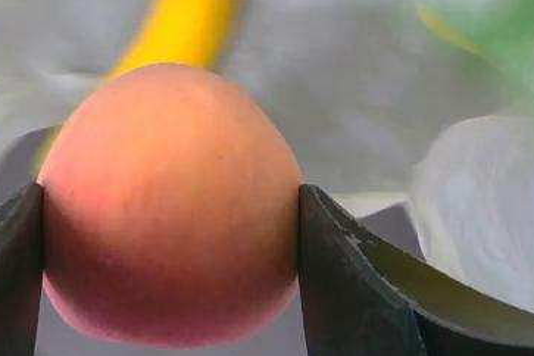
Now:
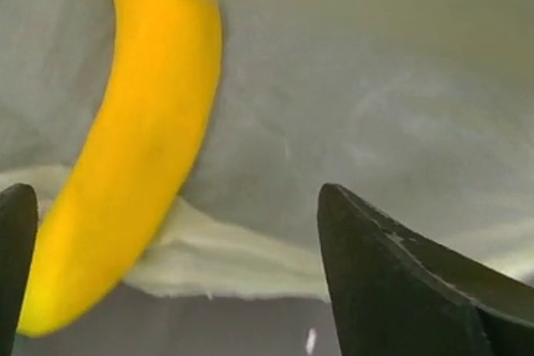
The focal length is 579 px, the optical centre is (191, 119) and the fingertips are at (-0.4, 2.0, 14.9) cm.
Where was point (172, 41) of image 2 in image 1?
[194, 17]
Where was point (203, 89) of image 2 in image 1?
[208, 55]
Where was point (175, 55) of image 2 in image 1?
[193, 26]
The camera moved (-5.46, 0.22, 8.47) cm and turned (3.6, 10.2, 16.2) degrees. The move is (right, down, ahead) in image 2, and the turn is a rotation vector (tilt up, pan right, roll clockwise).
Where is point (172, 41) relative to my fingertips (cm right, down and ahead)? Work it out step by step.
In image 1: (194, 17)
Lens distortion: small
With the camera's turn undone = (194, 17) rotated by (-3.6, -10.2, -16.2) degrees = (68, 70)
Shift in x = 68 - 172 = -104 px
Pixels from centre = 68 - 191 = -123 px
Depth = (focal length * move right - pixels from centre * move ahead) / shift = (579 * (-5.46) - (-123) * 8.47) / (-104) = (-3161.34 - (-1041.81)) / (-104) = -2119.53 / (-104) = 20.4 cm
Right of the camera = (x - centre x) * depth / focal length = (172 - 191) * 20.4 / 579 = -0.7 cm
Down from the camera = (y - centre y) * depth / focal length = (41 - 119) * 20.4 / 579 = -2.7 cm
Offset = (right, down, depth) - fingertips = (-0.7, -2.7, 20.4) - (-0.4, 2.0, 14.9) = (-0.3, -4.7, 5.5) cm
If I closed now, would that point be between the fingertips? no
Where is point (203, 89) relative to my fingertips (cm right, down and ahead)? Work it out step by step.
In image 1: (208, 55)
Lens distortion: small
With the camera's turn undone = (208, 55) rotated by (-3.6, -10.2, -16.2) degrees = (92, 103)
Shift in x = 92 - 203 = -111 px
Pixels from centre = 92 - 191 = -99 px
Depth = (focal length * move right - pixels from centre * move ahead) / shift = (579 * (-5.46) - (-99) * 8.47) / (-111) = (-3161.34 - (-838.53)) / (-111) = -2322.81 / (-111) = 20.9 cm
Right of the camera = (x - centre x) * depth / focal length = (203 - 191) * 20.9 / 579 = 0.4 cm
Down from the camera = (y - centre y) * depth / focal length = (89 - 119) * 20.9 / 579 = -1.1 cm
Offset = (right, down, depth) - fingertips = (0.4, -1.1, 20.9) - (-0.4, 2.0, 14.9) = (0.8, -3.1, 6.0) cm
If I closed now, would that point be between the fingertips? no
